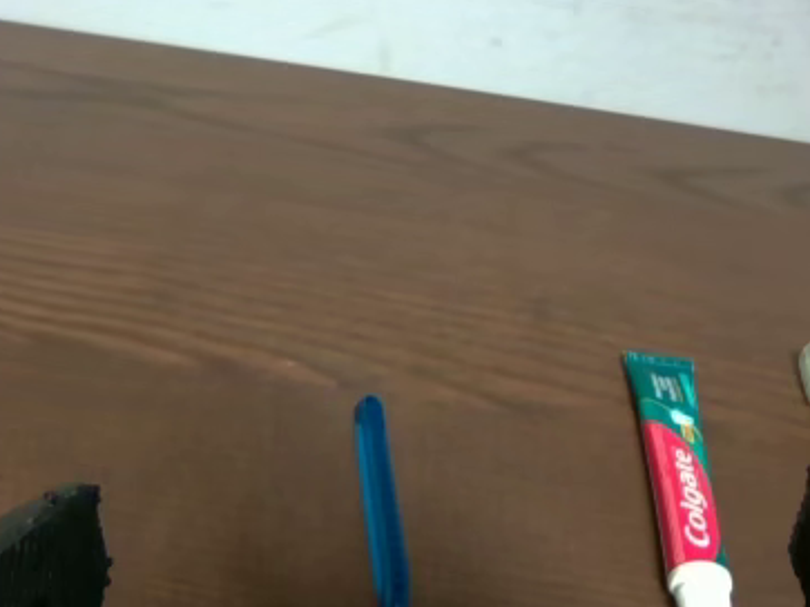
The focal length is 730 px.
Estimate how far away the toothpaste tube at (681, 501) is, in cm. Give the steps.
Physical span ≈ 2.3 cm
Edges: (654, 507), (711, 496)
Apparent span = sqrt((711 - 654)^2 + (507 - 496)^2) = 58 px
Depth = focal length * physical span / apparent span = 730 * 2.3 / 58 = 28.9 cm
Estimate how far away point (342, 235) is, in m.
0.41
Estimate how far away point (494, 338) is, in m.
0.36
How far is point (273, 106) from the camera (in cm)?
52.8
